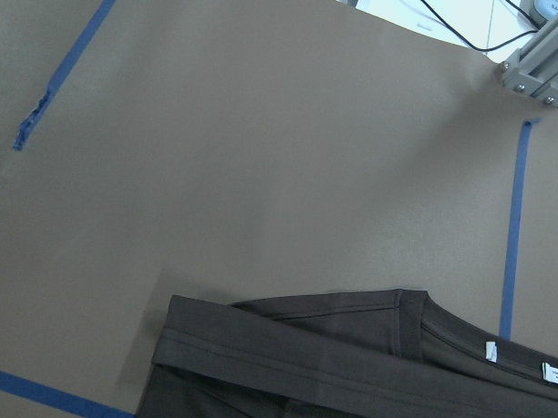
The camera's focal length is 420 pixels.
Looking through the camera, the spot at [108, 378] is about 10.7 inches away.
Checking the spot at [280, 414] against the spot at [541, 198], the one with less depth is the spot at [280, 414].
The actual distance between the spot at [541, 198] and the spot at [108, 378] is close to 15.1 inches.
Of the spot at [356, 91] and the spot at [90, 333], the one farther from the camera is the spot at [356, 91].
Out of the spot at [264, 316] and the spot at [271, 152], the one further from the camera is the spot at [271, 152].
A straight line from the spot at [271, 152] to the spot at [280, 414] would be 7.7 inches long.
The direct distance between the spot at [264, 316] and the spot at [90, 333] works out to 4.5 inches.
